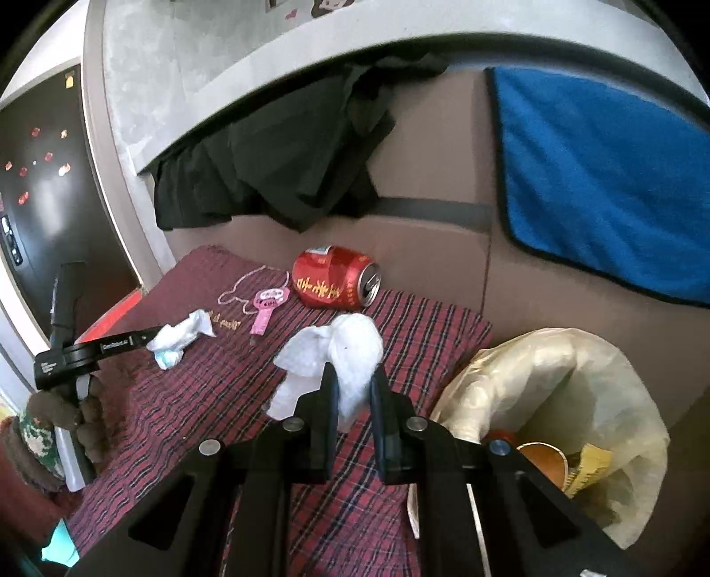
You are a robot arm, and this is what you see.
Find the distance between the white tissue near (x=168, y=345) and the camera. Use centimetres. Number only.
27.5

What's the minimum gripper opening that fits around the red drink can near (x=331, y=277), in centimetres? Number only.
7.4

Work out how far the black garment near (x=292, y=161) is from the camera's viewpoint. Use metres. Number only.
0.262

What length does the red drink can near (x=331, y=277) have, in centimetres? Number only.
11.2

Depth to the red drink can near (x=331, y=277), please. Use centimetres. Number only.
31.3

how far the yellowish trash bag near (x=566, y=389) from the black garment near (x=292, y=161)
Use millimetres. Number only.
385

